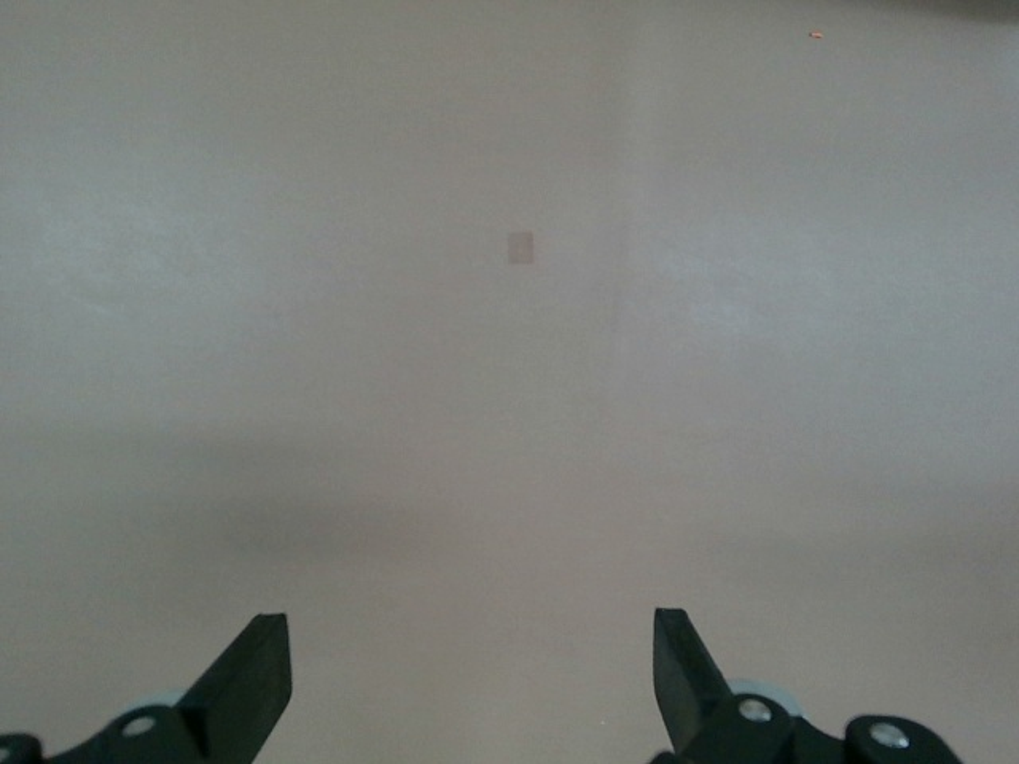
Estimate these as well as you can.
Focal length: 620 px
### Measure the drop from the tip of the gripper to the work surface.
~0.421 metres

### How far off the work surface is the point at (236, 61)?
~0.000 metres

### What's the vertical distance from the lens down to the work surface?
~0.580 metres

